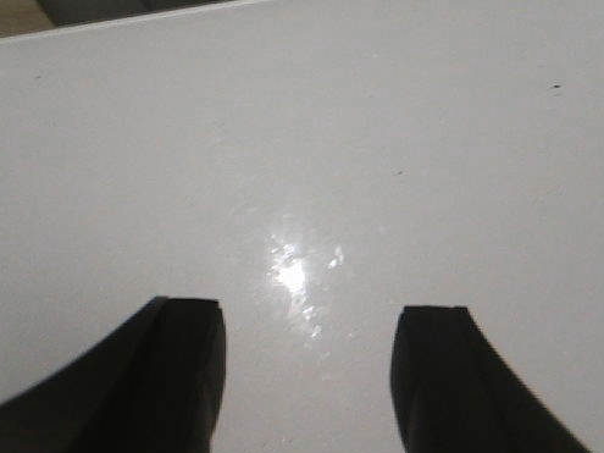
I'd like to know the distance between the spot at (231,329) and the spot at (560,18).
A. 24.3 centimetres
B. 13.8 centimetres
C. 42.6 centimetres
C. 42.6 centimetres
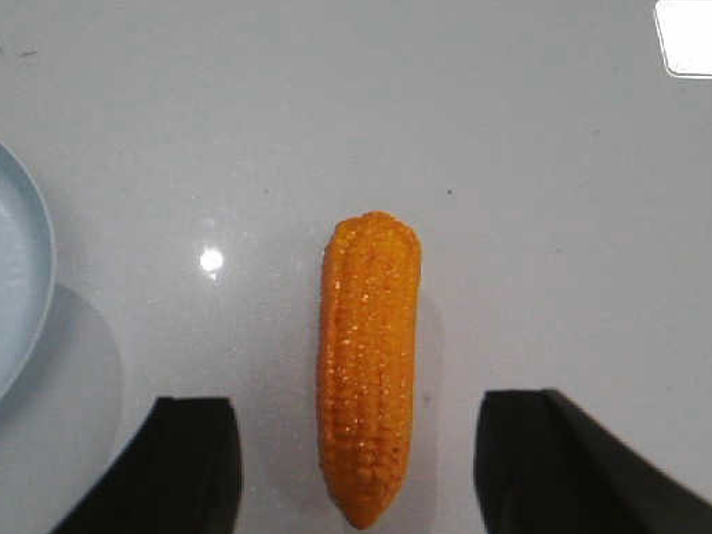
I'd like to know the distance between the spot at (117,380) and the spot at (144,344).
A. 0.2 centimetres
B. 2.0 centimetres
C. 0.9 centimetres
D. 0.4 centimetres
B. 2.0 centimetres
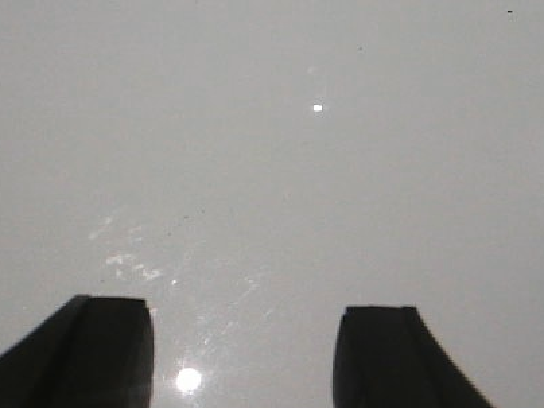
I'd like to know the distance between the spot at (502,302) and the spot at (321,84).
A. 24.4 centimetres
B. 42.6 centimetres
A. 24.4 centimetres
